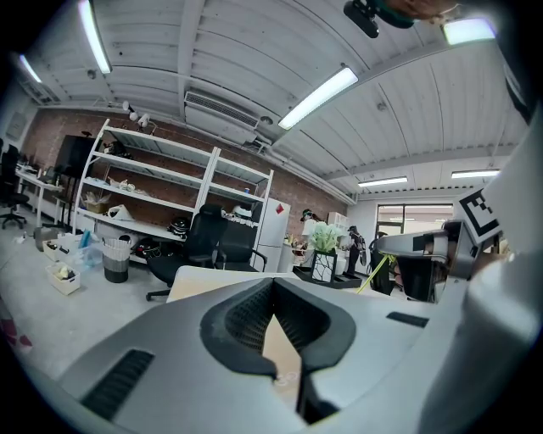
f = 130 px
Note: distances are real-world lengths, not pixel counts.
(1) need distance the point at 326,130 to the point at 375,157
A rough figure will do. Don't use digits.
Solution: one hundred twenty-seven centimetres
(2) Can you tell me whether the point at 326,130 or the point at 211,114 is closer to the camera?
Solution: the point at 211,114
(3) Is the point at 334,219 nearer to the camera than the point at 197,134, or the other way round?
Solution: the point at 197,134
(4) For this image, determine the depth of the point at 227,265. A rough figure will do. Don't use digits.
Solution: one hundred forty-three centimetres
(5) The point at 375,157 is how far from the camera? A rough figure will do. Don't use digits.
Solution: two hundred twelve centimetres
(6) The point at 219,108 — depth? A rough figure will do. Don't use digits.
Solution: one hundred fifty-seven centimetres
